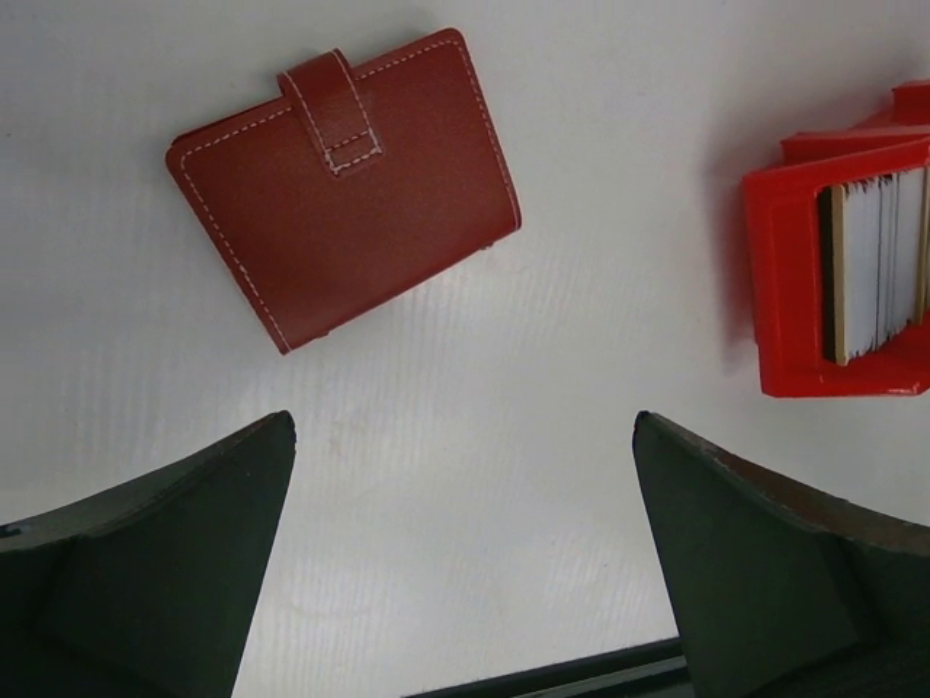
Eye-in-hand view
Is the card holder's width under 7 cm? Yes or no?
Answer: no
